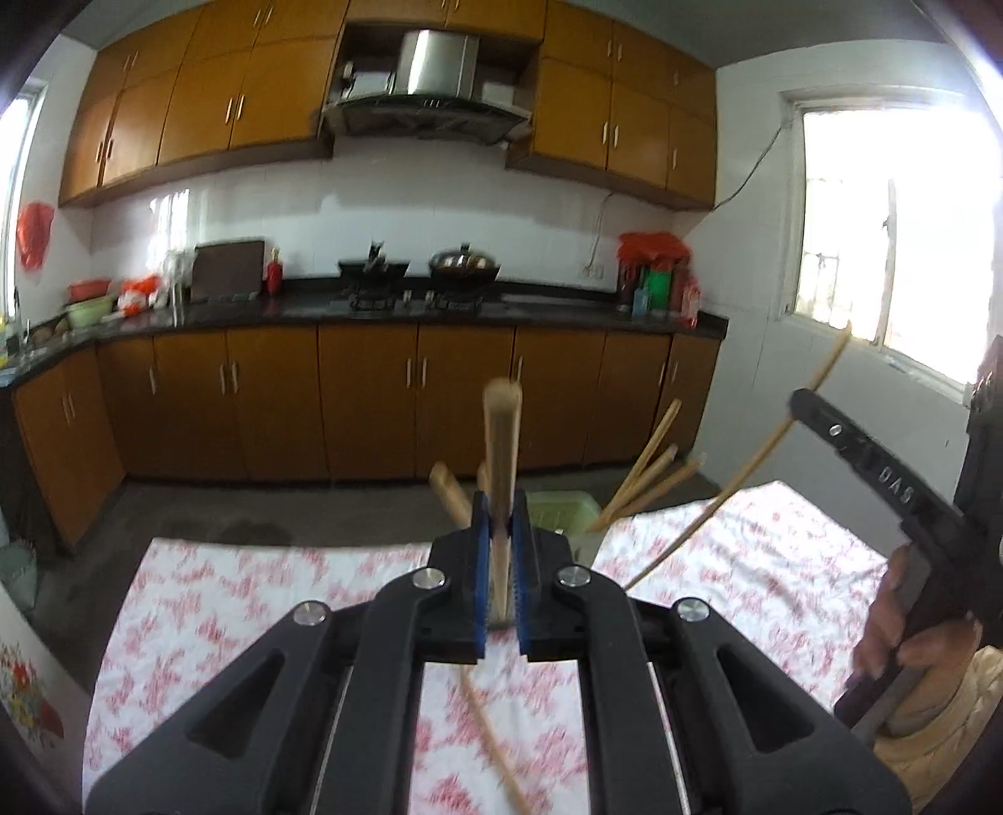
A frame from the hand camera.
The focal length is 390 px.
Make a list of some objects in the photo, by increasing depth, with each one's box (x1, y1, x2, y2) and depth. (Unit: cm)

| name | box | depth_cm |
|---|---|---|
| green container | [527, 492, 601, 535] | 37.6 |
| range hood | [323, 30, 530, 145] | 107.5 |
| gas stove | [349, 290, 397, 312] | 142.0 |
| red bottle | [265, 247, 283, 297] | 150.0 |
| gas stove | [428, 292, 484, 315] | 152.5 |
| red bottle | [681, 275, 701, 328] | 169.6 |
| red plastic bag | [617, 232, 691, 271] | 182.9 |
| green container | [646, 270, 672, 312] | 188.7 |

